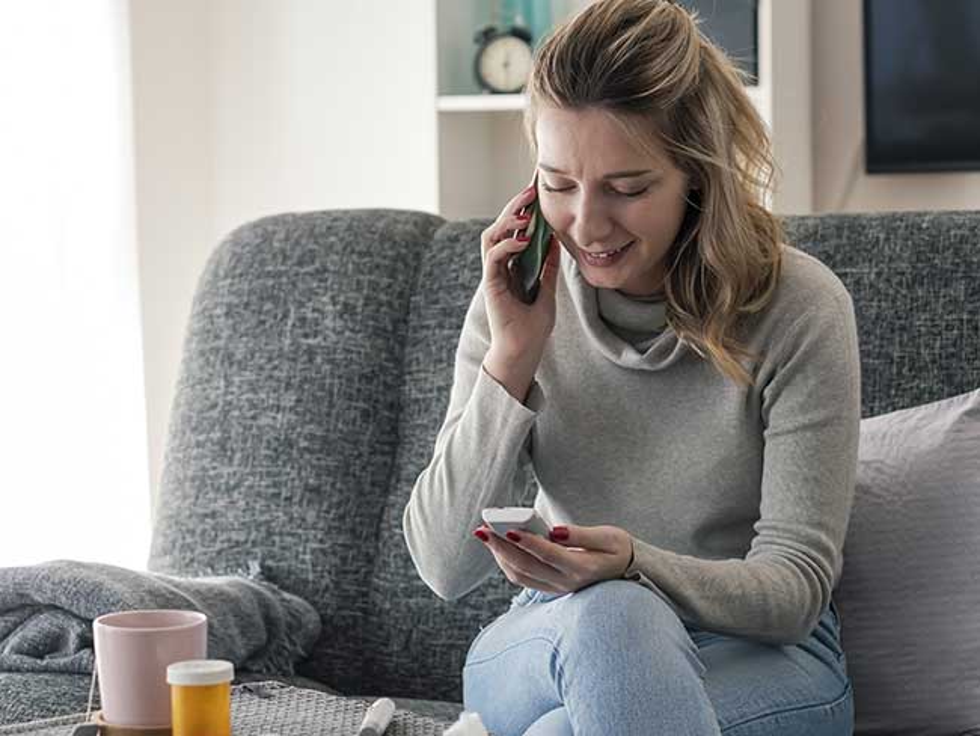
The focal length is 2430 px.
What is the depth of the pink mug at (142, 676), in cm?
165.0
